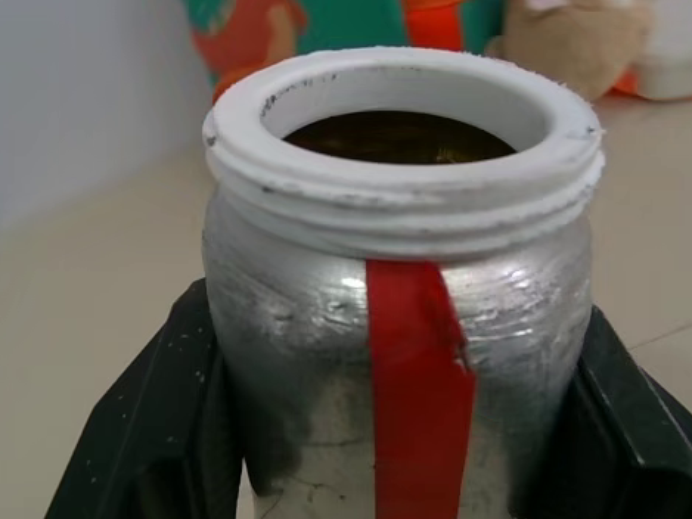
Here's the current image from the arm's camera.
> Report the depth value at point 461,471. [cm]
6.4 centimeters.
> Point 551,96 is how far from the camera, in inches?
2.6 inches.
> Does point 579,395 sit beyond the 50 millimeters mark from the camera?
Yes.
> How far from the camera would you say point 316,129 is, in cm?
7.3 centimeters.
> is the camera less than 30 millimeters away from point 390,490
No.
